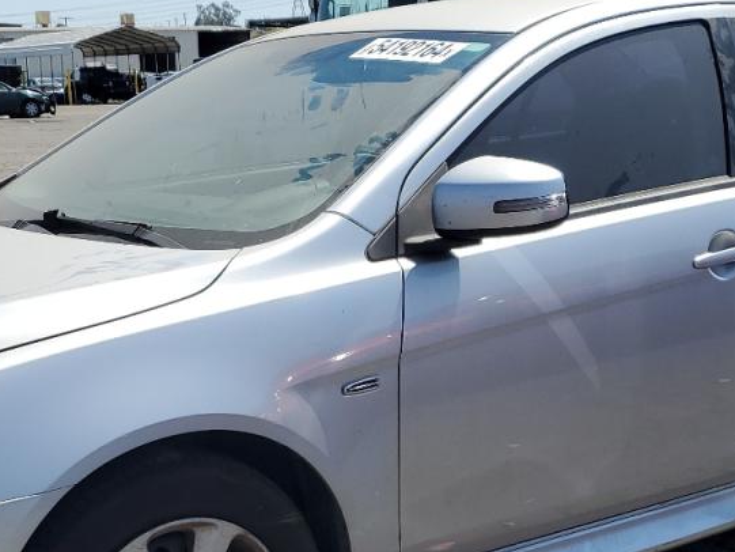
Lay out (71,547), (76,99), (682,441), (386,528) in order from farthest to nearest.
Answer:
(76,99)
(682,441)
(386,528)
(71,547)

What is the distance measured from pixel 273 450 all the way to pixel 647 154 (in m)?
1.35

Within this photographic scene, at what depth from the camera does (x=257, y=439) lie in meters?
2.72

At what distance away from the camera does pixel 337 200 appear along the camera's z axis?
3.00 metres

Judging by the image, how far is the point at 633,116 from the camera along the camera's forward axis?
350cm

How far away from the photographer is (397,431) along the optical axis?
113 inches

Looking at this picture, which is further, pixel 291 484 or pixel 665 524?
pixel 665 524

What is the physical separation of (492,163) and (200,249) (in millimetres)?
674

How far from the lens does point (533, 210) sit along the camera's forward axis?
296cm

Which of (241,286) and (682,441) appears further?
(682,441)

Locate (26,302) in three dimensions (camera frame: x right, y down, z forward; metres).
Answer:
(-0.68, 0.05, 2.64)

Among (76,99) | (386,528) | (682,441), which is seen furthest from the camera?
(76,99)

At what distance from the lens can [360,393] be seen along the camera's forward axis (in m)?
2.81

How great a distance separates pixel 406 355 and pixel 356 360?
0.42 ft

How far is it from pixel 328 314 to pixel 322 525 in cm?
46

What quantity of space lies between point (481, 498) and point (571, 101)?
1036mm

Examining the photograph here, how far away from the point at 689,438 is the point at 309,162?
1.20 metres

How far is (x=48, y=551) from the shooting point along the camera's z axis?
2.42 metres

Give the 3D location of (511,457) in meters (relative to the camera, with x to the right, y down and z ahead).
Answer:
(0.33, 0.42, 3.06)

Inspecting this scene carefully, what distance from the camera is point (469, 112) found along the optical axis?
3.16 m

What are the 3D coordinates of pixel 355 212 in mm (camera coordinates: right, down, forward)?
(-28, -138, 2960)

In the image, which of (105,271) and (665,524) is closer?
(105,271)

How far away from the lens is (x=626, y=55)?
139 inches
